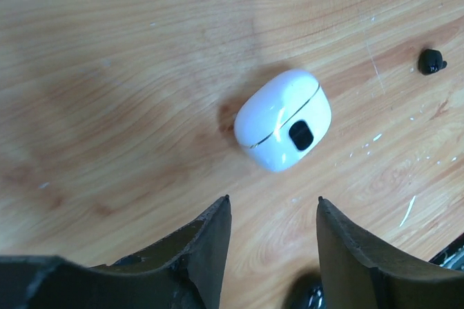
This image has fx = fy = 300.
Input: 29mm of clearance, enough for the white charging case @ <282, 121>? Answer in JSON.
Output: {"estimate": false}
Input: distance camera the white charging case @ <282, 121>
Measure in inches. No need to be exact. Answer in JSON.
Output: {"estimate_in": 6}
